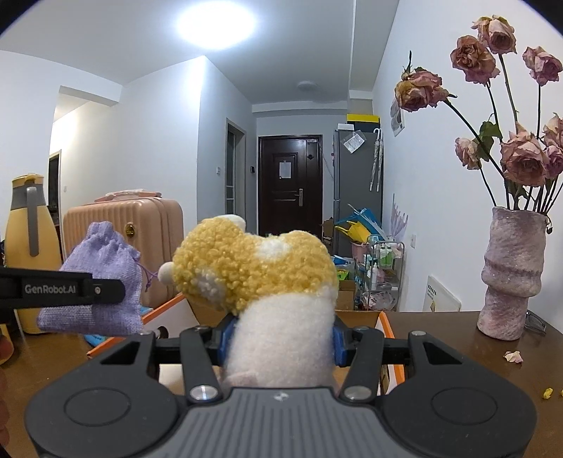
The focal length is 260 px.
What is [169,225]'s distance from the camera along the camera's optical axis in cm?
49.4

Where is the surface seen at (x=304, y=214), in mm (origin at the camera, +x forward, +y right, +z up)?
(4580, 398, 704)

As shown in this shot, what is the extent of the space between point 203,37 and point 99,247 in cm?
284.2

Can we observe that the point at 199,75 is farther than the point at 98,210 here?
Yes

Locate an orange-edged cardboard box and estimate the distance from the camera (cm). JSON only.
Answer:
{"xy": [385, 322], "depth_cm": 31.5}

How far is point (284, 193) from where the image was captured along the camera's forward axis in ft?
14.99

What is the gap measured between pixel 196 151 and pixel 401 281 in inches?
90.82

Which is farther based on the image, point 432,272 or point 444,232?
point 432,272

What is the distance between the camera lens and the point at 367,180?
2.69 m

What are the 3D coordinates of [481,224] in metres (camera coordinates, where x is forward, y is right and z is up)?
(0.749, 0.725, 0.109)

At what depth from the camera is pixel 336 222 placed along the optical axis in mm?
2868

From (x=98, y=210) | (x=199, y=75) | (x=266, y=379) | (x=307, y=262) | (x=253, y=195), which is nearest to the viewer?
(x=266, y=379)

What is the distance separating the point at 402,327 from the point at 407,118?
68.80 inches

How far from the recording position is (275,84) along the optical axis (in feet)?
10.66

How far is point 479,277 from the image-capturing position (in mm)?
754

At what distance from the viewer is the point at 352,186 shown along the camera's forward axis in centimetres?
274.1

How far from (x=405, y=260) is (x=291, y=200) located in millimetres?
3064

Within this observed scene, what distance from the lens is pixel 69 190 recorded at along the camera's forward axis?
292.9 cm
